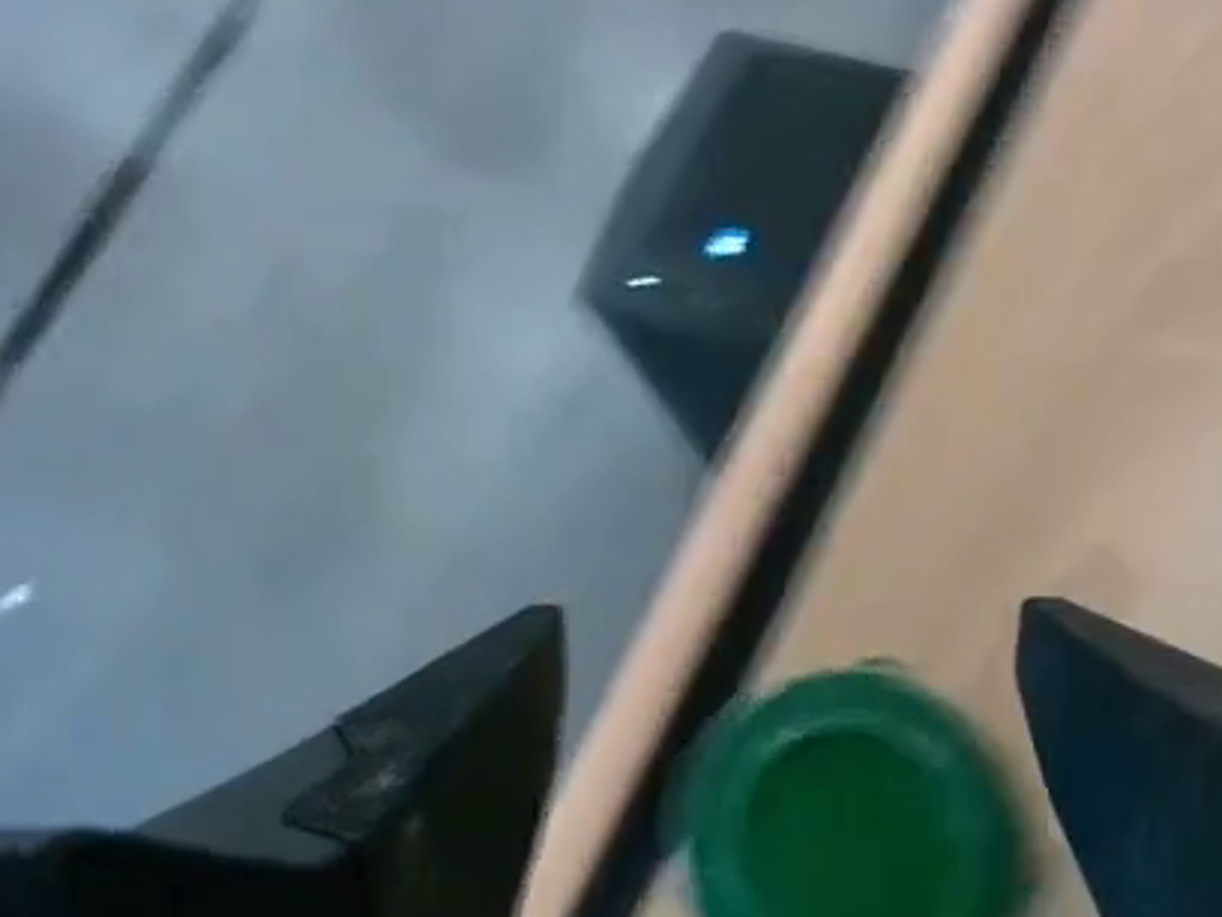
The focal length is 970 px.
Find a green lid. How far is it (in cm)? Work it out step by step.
Pixel: (855, 828)
Edge pixels: (675, 833), (1022, 833)
Apparent span = 1022 - 675 = 347 px
Actual span ~ 4.4 cm
Distance = focal length * actual span / apparent span = 970 * 4.4 / 347 = 12.3 cm
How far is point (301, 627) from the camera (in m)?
1.350
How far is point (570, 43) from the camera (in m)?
1.579
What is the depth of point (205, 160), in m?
1.708
